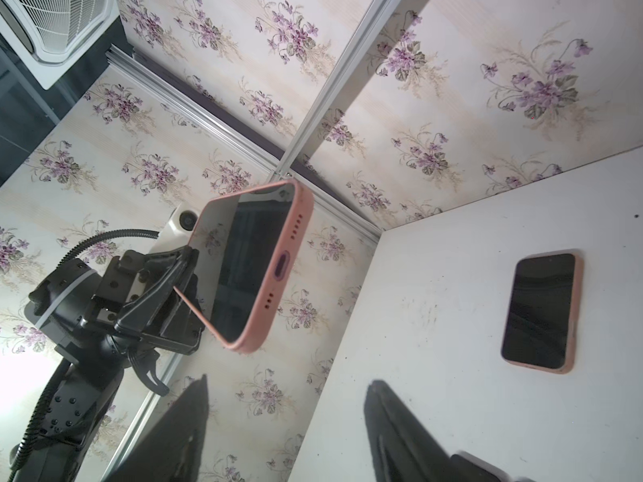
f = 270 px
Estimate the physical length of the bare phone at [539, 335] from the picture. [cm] 14.9 cm
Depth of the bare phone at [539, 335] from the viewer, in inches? 13.4 in
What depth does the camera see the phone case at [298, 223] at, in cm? 13.2 cm
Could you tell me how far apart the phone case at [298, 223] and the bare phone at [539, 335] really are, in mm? 398 mm
